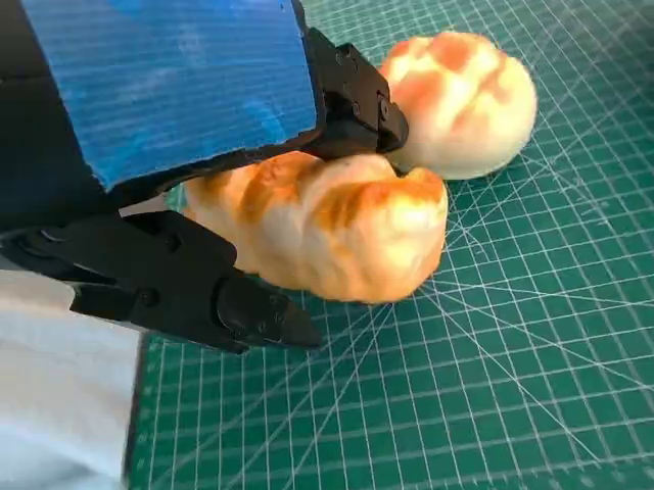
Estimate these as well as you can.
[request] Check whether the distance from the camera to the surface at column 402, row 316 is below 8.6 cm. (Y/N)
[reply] N
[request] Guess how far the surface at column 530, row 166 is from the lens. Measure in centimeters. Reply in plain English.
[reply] 18.9 cm or so.
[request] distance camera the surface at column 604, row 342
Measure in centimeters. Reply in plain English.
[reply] 14.5 cm, roughly.
